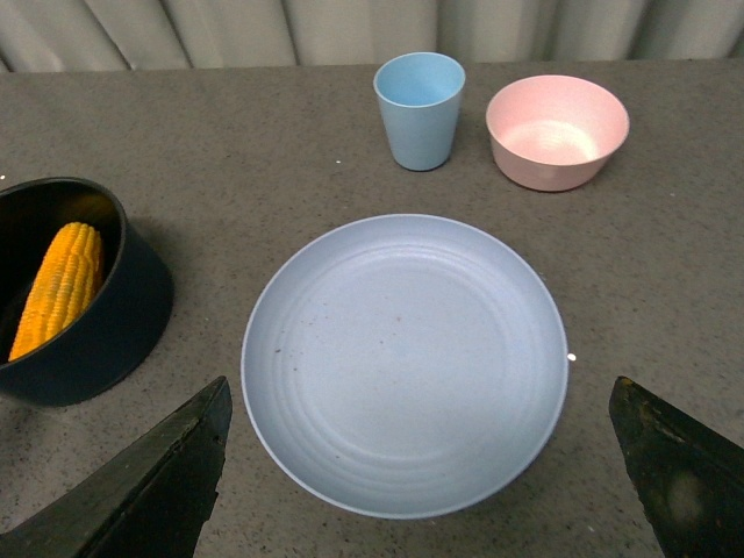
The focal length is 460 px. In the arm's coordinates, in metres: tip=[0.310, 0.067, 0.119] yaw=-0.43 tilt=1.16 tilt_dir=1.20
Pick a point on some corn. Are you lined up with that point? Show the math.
Corn: at (68, 279)
Going straight down, the gripper lands at: (433, 536)
Gap right in the image ≈ -0.272 m
Gap up in the image ≈ 0.173 m
Image right, in the arm's axes = (cos(yaw), sin(yaw)) = (cos(-0.43), sin(-0.43)) = (0.909, -0.417)
Image up, in the arm's axes = (-sin(yaw), cos(yaw)) = (0.417, 0.909)
Move = gap right × image right + gap up × image up = -0.272 × (0.909, -0.417) + 0.173 × (0.417, 0.909) = (-0.175, 0.271) m
Goal = tip + move = (0.310, 0.067) + (-0.175, 0.271) = (0.135, 0.338) m
Length of the move = √((-0.175)² + 0.271²) = 0.323 m
Lined up (within 0.02 m)? 0.323 ≥ 0.02, so no
